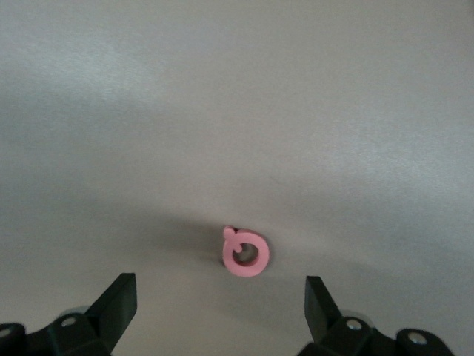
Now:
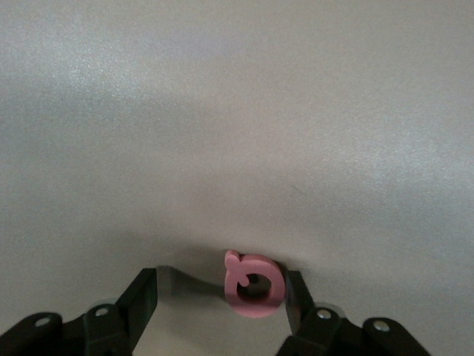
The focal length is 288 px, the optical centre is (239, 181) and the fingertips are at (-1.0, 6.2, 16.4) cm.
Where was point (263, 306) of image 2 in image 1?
[253, 268]
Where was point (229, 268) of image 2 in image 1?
[226, 239]
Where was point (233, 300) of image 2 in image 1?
[228, 262]
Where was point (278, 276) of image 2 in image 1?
[264, 245]
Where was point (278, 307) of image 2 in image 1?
[265, 269]
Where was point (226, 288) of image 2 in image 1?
[224, 254]
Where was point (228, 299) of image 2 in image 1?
[224, 260]
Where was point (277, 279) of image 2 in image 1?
[263, 247]
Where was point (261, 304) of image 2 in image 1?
[252, 266]
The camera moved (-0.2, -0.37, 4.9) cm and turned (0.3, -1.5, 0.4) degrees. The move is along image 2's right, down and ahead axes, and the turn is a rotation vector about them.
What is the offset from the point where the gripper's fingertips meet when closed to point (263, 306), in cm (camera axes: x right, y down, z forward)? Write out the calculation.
Same point in image 1: (253, 268)
Lens distortion: small
Without the rotation = (253, 268) rotated by (-0.3, 1.5, -0.4) degrees = (261, 270)
Disparity in y = 270 - 306 = -36 px
Pixels from centre = 270 - 181 = 89 px
Depth = (focal length · move down - pixels from centre · move ahead) / disparity = (288 · (-0.37) - 89 · 4.9) / (-36) = (-106.56 - 436.1) / (-36) = -542.66 / (-36) = 15.1 cm
Right of the camera = (x - centre x) · depth / focal length = (263 - 239) · 15.1 / 288 = 1.3 cm
Down from the camera = (y - centre y) · depth / focal length = (306 - 181) · 15.1 / 288 = 6.6 cm
Offset = (right, down, depth) - fingertips = (1.3, 6.6, 15.1) - (-1.0, 6.2, 16.4) = (2.3, 0.4, -1.3) cm
Would the fingertips close on that exact spot? maybe
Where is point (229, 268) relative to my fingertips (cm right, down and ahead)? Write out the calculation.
Same point in image 1: (226, 239)
Lens distortion: small
Without the rotation = (226, 239) rotated by (-0.3, 1.5, -0.4) degrees = (234, 241)
Disparity in y = 241 - 268 = -27 px
Pixels from centre = 241 - 181 = 60 px
Depth = (focal length · move down - pixels from centre · move ahead) / disparity = (288 · (-0.37) - 60 · 4.9) / (-27) = (-106.56 - 294) / (-27) = -400.56 / (-27) = 14.8 cm
Right of the camera = (x - centre x) · depth / focal length = (229 - 239) · 14.8 / 288 = -0.5 cm
Down from the camera = (y - centre y) · depth / focal length = (268 - 181) · 14.8 / 288 = 4.5 cm
Offset = (right, down, depth) - fingertips = (-0.5, 4.5, 14.8) - (-1.0, 6.2, 16.4) = (0.5, -1.7, -1.6) cm
Would the fingertips close on that exact spot? maybe
